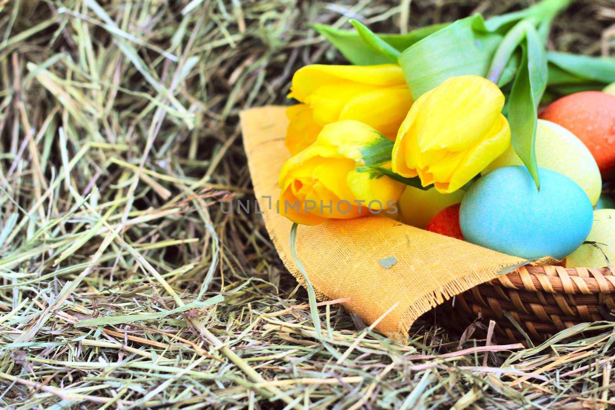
> So how long's the blue easter egg seen at (526,213)? [centimetres] Just the number.
5.4
> Give the depth of the tulip petal seen at (343,72) relative to the camera. [centimetres] Just the number.
34.7
> What gripper opening do I need for the blue easter egg seen at (526,213)? [centimetres] Just the number.
3.7
> In the real world, how long is the tulip petal seen at (343,72)? [centimetres] Just the number.
5.2
> Measure the yellow tulip seen at (345,99) for me, longest side. [centimetres] Just the number.
5.9
> distance from camera to the yellow tulip seen at (345,99)? [centimetres] Just the number.
34.9
